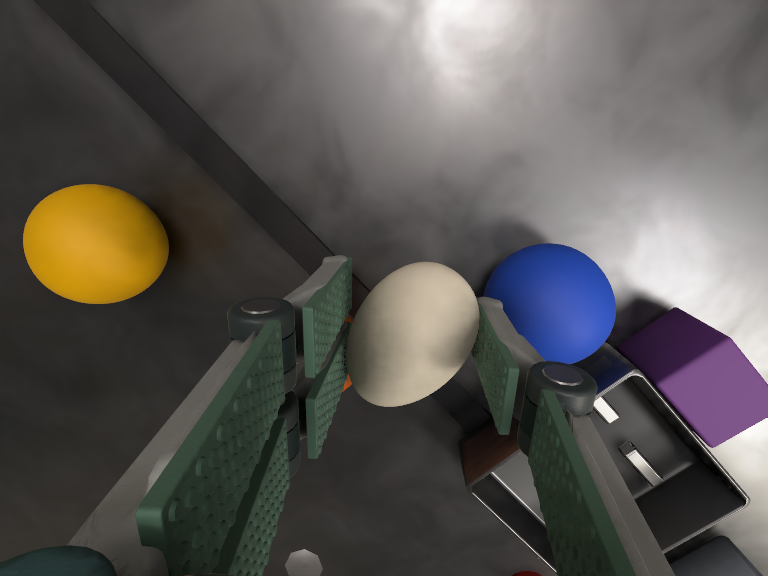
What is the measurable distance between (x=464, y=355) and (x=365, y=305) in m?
0.048

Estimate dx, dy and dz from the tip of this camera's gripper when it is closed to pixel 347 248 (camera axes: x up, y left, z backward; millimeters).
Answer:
(47, 34, -67)

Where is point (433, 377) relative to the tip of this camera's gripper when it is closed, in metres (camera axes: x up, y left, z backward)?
(-0.014, -0.009, 0.014)

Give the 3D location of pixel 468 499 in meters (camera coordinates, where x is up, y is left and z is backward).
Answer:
(-0.160, -0.064, -0.296)

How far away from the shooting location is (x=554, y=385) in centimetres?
11.5

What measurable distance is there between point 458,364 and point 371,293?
49mm

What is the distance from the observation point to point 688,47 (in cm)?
19.6

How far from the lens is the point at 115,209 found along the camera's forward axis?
201 millimetres

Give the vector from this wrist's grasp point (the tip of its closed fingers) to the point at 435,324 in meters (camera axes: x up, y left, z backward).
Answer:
(0.008, -0.009, 0.021)

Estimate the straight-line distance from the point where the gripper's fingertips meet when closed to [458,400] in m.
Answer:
0.113

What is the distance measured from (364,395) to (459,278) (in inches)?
2.63

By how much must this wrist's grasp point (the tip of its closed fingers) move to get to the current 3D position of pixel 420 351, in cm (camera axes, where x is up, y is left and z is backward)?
(-0.2, -0.3, 2.2)

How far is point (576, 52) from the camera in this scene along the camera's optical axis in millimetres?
200

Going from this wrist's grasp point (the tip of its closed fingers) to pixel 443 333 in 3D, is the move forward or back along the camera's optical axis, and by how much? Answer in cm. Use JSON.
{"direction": "back", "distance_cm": 2.1}

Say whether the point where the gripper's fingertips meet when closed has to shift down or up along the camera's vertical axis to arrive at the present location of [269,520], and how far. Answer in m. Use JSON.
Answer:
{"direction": "down", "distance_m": 0.041}

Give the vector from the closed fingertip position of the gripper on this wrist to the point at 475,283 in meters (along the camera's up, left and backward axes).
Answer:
(0.025, -0.045, -0.068)

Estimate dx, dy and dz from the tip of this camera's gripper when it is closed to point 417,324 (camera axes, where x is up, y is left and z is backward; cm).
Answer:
(0.8, -0.2, 2.1)

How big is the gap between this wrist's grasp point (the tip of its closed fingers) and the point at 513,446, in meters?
0.110

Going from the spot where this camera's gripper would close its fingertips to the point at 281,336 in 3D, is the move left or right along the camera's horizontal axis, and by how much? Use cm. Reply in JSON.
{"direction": "left", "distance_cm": 4.2}

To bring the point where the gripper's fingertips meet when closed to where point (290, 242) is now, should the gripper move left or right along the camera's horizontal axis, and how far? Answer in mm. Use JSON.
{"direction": "left", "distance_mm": 68}
